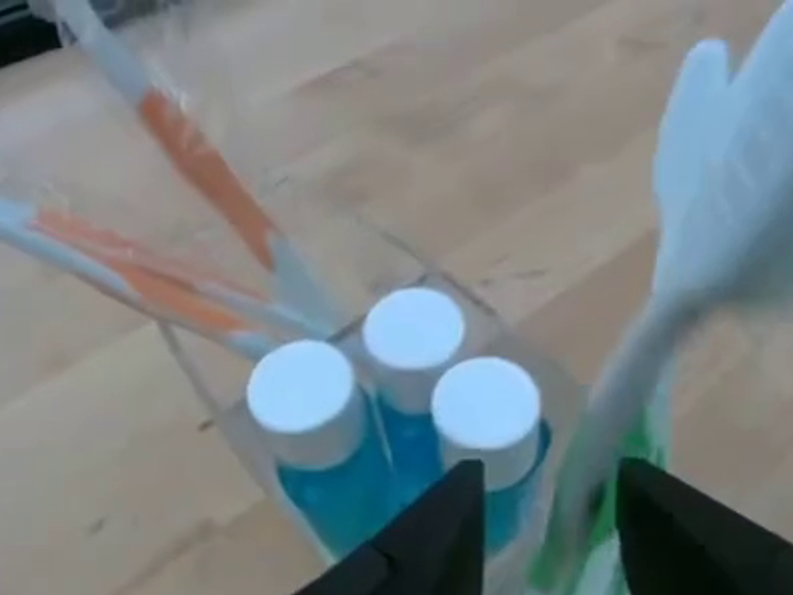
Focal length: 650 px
the tubes @ column 411, row 371 depth estimate ... 13 cm.
